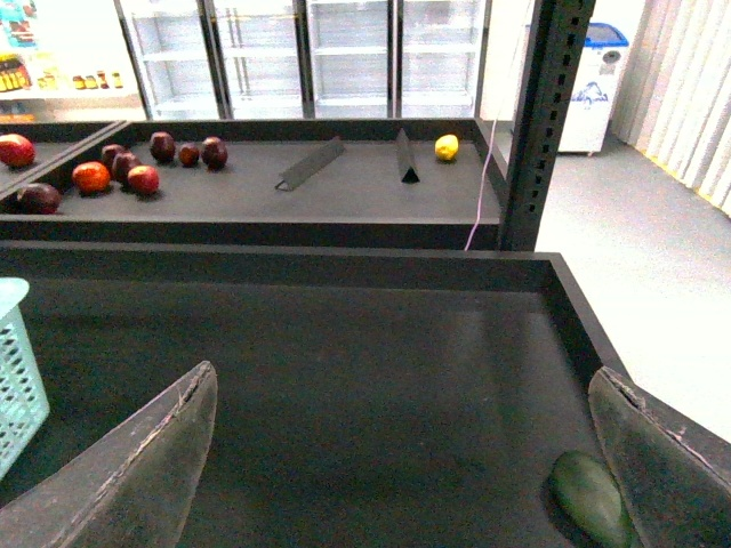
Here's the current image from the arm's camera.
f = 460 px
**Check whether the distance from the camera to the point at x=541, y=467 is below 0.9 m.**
yes

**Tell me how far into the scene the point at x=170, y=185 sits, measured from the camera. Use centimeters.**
121.5 cm

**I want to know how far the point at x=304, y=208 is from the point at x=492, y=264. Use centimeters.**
49.7 cm

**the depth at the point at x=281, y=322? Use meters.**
0.746 m

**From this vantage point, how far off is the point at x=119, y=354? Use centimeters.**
68.1 cm

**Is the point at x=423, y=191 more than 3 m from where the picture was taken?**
no

